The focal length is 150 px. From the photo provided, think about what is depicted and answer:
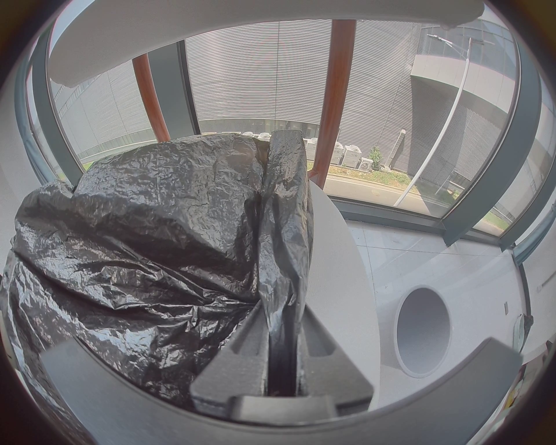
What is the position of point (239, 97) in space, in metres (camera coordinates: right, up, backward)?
(-0.131, 0.433, -0.421)

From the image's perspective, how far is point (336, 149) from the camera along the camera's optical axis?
533 millimetres

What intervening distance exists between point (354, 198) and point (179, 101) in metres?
0.858

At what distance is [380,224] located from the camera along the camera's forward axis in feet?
2.258

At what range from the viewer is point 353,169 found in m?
0.587

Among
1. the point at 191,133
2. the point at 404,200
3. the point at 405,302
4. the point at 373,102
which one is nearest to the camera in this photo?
the point at 405,302

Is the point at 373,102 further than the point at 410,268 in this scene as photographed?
No

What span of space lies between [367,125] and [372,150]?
10.8 cm

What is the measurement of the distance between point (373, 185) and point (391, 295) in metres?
0.490

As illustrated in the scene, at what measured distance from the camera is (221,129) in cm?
52.0

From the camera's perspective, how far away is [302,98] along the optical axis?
15.97 inches

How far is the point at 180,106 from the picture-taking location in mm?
396

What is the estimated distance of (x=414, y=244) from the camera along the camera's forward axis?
62.7 cm

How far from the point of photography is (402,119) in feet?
1.240

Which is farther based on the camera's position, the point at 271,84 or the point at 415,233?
the point at 415,233

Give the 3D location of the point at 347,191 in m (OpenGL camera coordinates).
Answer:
(0.336, 0.150, -0.681)

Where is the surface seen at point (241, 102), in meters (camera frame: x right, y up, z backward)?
(-0.126, 0.422, -0.433)

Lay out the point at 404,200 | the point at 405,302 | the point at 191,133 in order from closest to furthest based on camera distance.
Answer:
1. the point at 405,302
2. the point at 191,133
3. the point at 404,200

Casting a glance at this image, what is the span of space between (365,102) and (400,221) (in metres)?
0.594

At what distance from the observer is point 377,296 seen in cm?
48.3

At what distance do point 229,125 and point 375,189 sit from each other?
70.1 centimetres

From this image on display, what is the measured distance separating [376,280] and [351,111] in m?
0.640

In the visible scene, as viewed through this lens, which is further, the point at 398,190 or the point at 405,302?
the point at 398,190
